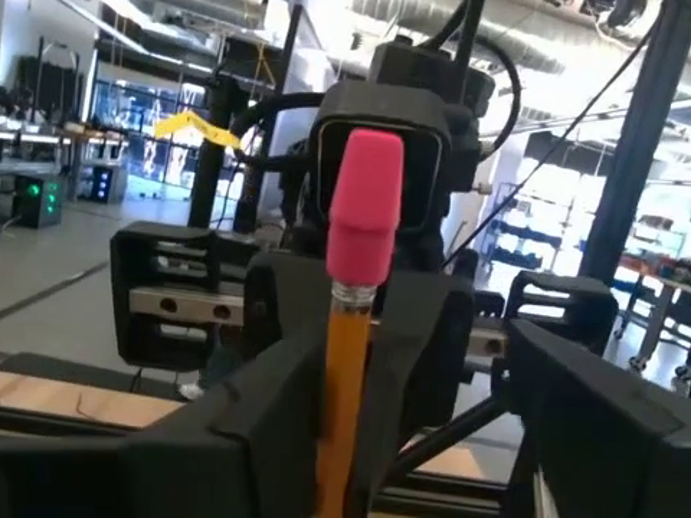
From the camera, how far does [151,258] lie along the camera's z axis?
0.601 ft

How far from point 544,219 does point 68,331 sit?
4.05 m

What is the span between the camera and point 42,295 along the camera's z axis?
315.9 centimetres

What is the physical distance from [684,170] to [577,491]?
5.92 m

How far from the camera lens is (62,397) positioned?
67.0 centimetres

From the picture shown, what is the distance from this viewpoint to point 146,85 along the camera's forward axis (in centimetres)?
538.3

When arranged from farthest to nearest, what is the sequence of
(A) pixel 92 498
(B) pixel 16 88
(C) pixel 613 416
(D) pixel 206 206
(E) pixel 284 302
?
(B) pixel 16 88 > (D) pixel 206 206 > (E) pixel 284 302 > (C) pixel 613 416 > (A) pixel 92 498

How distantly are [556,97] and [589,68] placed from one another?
1.480ft

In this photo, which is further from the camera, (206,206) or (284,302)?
(206,206)

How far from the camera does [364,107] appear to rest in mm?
167

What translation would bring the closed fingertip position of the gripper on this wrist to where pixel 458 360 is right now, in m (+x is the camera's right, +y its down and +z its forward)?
(0.021, 0.014, 0.047)

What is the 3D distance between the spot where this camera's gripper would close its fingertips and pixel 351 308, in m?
0.03

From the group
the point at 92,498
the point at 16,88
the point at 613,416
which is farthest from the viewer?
the point at 16,88

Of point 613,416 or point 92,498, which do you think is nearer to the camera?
point 92,498

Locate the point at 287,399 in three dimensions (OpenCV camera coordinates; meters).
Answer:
(-0.009, 0.022, 0.075)

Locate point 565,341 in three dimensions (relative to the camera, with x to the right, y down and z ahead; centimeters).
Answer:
(4.3, 1.6, 8.8)

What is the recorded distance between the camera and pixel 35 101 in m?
4.77

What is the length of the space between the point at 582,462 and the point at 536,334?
0.091 feet

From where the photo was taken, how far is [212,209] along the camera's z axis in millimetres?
1092

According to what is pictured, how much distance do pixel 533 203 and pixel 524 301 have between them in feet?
15.54

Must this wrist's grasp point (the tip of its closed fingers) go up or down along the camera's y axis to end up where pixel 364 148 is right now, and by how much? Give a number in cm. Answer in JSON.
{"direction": "up", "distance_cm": 3.9}

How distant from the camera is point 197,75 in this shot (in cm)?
536.2

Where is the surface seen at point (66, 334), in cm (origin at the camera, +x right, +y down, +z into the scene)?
(-157.4, 43.0, 272.3)

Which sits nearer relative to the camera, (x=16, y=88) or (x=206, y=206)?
(x=206, y=206)

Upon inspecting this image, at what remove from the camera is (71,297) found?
3222 mm

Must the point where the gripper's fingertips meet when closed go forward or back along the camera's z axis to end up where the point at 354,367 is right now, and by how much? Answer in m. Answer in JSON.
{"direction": "back", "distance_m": 0.020}

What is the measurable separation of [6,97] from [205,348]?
5541 millimetres
